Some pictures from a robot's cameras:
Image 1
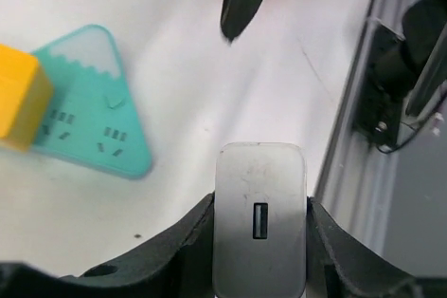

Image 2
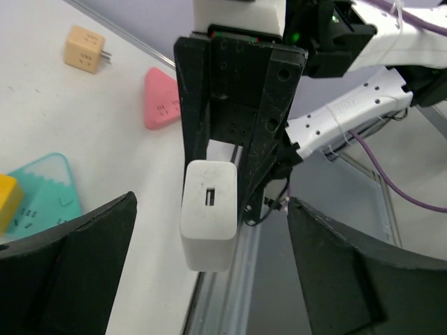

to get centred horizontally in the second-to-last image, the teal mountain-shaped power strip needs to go right.
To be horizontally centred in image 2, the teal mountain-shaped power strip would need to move right.
